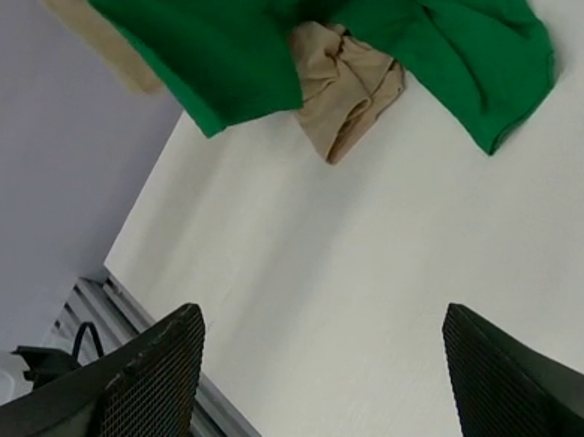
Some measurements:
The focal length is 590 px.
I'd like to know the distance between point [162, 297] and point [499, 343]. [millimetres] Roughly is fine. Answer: I'd say 630 mm.
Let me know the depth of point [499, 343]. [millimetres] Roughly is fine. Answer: Roughly 109 mm.
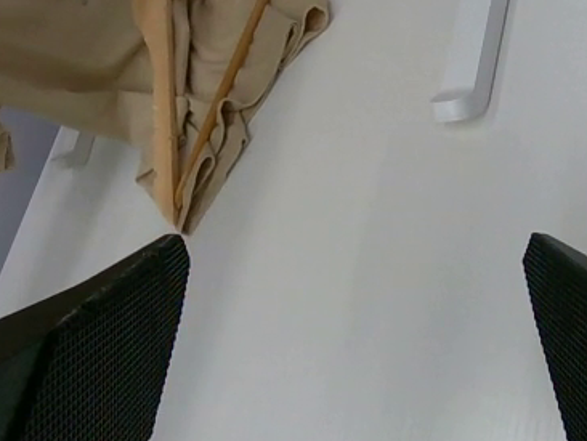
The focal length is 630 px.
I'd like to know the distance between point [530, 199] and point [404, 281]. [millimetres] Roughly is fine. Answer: I'd say 97 mm.
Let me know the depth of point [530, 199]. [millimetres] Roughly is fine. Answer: Roughly 369 mm.
